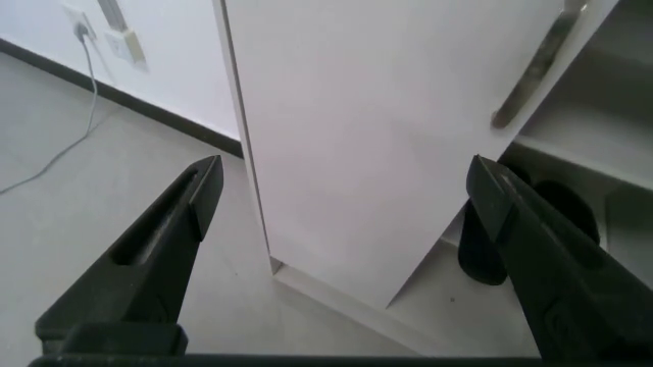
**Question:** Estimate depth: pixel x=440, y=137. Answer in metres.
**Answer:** Roughly 0.271 metres

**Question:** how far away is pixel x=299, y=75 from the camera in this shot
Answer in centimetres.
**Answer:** Roughly 28.8 centimetres

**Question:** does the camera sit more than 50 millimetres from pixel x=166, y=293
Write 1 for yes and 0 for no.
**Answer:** 1

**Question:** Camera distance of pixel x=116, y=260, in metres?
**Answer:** Roughly 0.080 metres

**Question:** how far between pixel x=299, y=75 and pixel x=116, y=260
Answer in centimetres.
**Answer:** Roughly 23.7 centimetres

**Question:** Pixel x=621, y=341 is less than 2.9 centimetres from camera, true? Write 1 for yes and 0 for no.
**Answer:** 0

